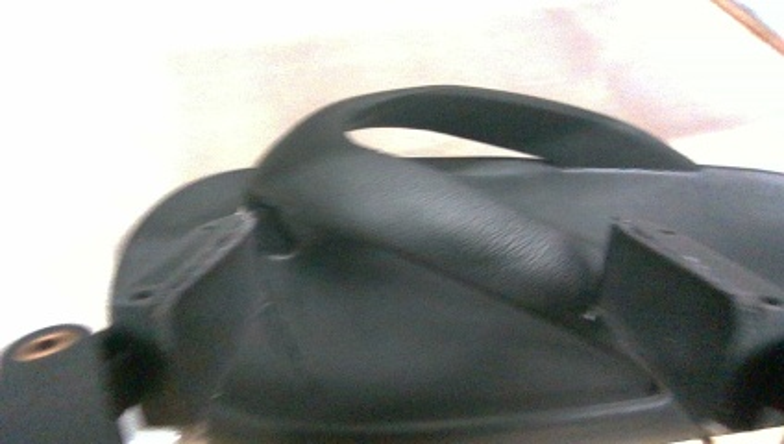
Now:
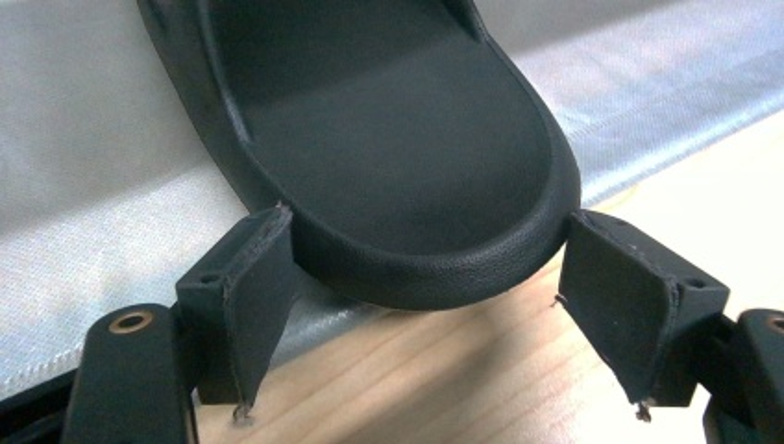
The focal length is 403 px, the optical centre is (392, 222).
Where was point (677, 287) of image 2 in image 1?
on the gripper
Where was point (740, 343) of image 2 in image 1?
on the gripper
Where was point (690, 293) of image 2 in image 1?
on the gripper
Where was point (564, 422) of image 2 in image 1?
out of view
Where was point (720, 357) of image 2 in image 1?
on the gripper
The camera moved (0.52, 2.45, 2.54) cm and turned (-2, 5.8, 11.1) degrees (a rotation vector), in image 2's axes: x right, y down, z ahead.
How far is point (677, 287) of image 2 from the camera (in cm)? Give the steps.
In image 1: it moves with the camera, so can't triangulate
Estimated depth ≈ 6.4 cm
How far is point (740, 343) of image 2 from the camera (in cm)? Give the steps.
In image 1: it moves with the camera, so can't triangulate
Estimated depth ≈ 5.9 cm
